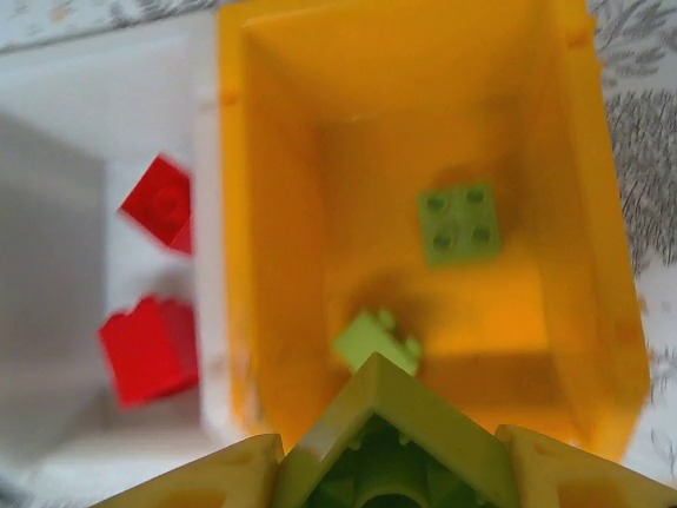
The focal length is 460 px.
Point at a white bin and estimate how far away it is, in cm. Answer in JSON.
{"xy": [92, 106], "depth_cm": 19.4}
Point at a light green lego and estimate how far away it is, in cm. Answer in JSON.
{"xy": [370, 335], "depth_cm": 18.1}
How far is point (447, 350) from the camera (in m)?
0.206
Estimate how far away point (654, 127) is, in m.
0.203
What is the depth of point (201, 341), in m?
0.147
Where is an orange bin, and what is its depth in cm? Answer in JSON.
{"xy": [362, 105], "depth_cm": 21.1}
